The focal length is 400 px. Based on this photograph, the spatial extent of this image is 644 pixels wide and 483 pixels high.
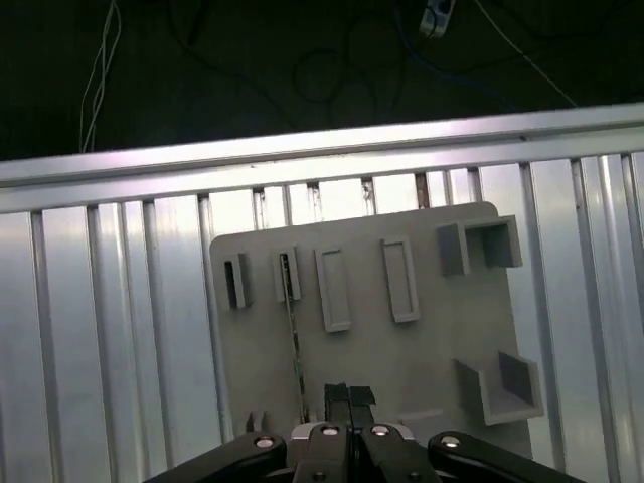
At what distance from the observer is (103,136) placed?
3.683ft

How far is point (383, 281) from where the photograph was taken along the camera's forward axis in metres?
0.281

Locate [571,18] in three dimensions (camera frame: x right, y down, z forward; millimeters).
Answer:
(748, -683, 1176)

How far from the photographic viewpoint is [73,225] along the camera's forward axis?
0.284 m

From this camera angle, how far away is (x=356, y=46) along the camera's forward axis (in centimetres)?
115.3

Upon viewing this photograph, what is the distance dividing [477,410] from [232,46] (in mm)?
1174

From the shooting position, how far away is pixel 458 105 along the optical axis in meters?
1.157

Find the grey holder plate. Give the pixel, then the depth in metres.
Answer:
[403, 362], 0.280 metres

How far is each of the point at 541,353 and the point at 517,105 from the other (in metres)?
1.085

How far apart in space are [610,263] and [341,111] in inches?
37.51

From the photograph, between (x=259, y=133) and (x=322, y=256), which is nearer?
(x=322, y=256)

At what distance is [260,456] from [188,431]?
209mm

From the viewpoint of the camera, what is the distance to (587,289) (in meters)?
0.296

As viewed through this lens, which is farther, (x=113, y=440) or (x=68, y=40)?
(x=68, y=40)

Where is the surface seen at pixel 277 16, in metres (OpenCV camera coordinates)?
(-0.125, -0.670, 1.148)

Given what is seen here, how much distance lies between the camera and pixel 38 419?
0.913ft

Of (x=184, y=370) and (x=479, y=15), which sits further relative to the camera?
(x=479, y=15)

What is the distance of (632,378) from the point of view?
0.293 metres
